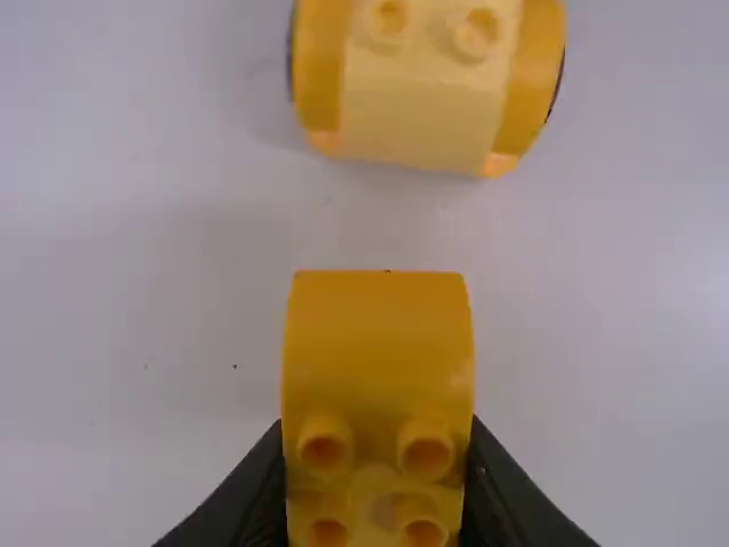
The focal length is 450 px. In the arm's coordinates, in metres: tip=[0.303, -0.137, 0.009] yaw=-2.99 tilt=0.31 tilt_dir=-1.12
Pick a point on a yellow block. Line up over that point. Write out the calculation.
Yellow block: at (377, 352)
Spot straight below the gripper: (376, 439)
Offset right in the picture ≈ 0.003 m
Offset up in the picture ≈ 0.026 m
Picture right, in the arm's axes = (cos(yaw), sin(yaw)) = (cos(-2.99), sin(-2.99)) = (-0.989, -0.151)
Picture up, in the arm's axes = (-sin(yaw), cos(yaw)) = (0.151, -0.989)
Move = offset right · picture right + offset up · picture up = 0.003 · (-0.989, -0.151) + 0.026 · (0.151, -0.989) = (0.001, -0.026) m
Target = tip + move = (0.303, -0.137) + (0.001, -0.026) = (0.304, -0.163) m
Distance to move = √(0.001² + (-0.026)²) = 0.026 m
Already lined up (within 0.02 m)? 0.026 ≥ 0.02, so no
